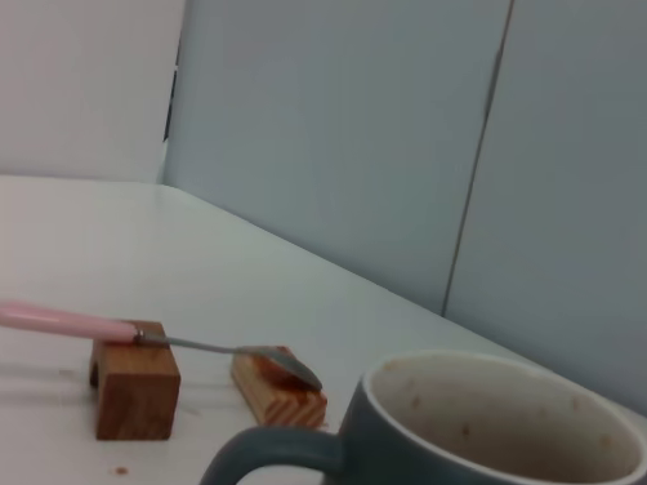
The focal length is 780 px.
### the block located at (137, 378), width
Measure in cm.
3

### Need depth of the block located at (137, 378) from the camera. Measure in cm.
32

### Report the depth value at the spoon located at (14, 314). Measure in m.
0.33

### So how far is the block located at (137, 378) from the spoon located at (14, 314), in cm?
6

